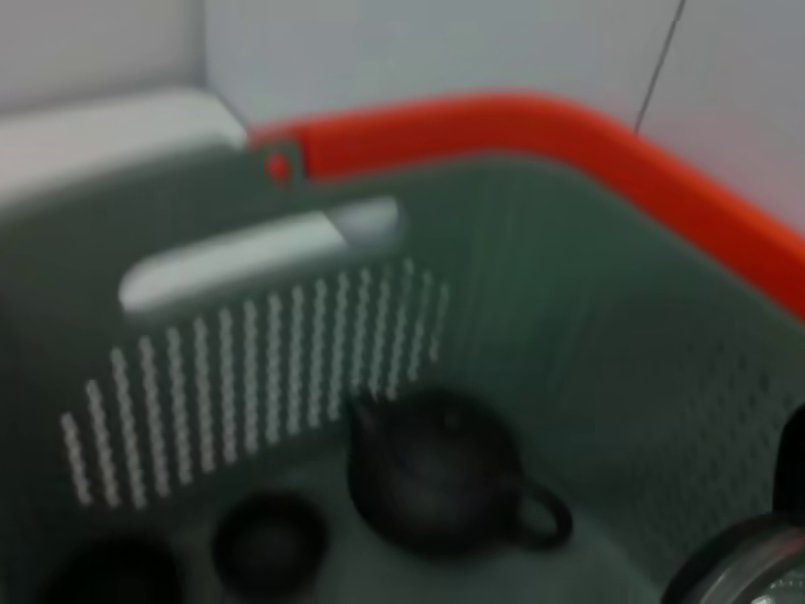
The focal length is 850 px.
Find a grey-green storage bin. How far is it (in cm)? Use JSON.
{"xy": [543, 266], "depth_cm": 37.3}
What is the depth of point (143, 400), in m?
0.304
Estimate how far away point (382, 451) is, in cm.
36.3
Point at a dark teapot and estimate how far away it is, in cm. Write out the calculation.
Location: (438, 484)
Edges: (453, 393), (463, 552)
Span in the image = √((463 − 453)² + (552 − 393)²) = 159 px
Actual span ≈ 6.8 cm
Distance from the camera = focal length × actual span ÷ span in the image = 850 × 6.8 ÷ 159 = 36.4 cm
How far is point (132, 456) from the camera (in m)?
0.322
